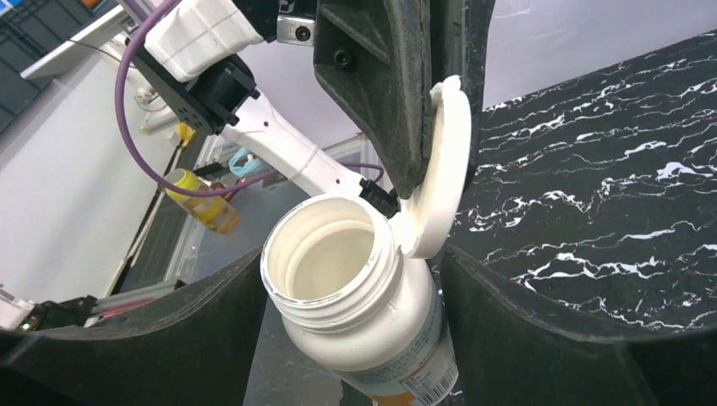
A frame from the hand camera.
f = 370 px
Suppose the round white lid and the white pill bottle @ column 349, row 243 traded spots. Would the round white lid then be farther from the camera than the white pill bottle @ column 349, row 243?
=> yes
If pixel size alone were used to judge real size, would that method underestimate or overestimate the round white lid relative to the white pill bottle @ column 349, row 243?
=> overestimate
